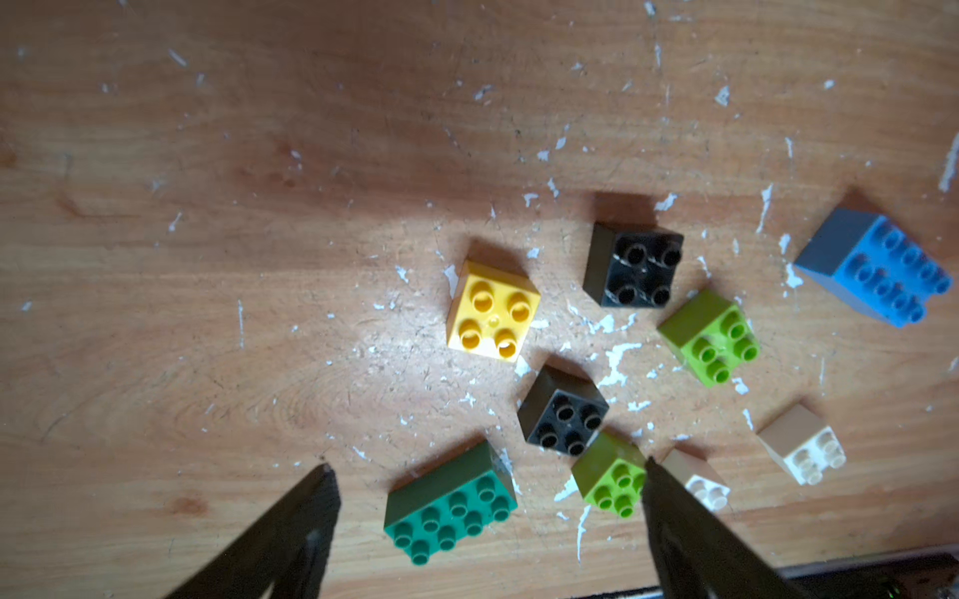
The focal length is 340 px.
Please estimate the fingertips' distance from the long green brick at (461, 497). Report lengths in centimeters.
Answer: 9.1 centimeters.
how much left or right till im lined up with the yellow brick at (494, 306)
Report lengths in centimeters.
Answer: Right: 0.4 centimeters.
How far from the tips of my gripper is the blue brick at (860, 256)? Report lengths in centimeters.
Answer: 19.8 centimeters.
Which way must you shift to be aligned with the black block at (634, 252): left or right?
Answer: Right.
Would you say the end effector should go up or down, in its camera view, to point directly at the yellow brick at (494, 306)?
Answer: Up.
remaining fingertip advance to the yellow brick at (494, 306)? Report lengths in centimeters.
Answer: 5.5 centimeters.
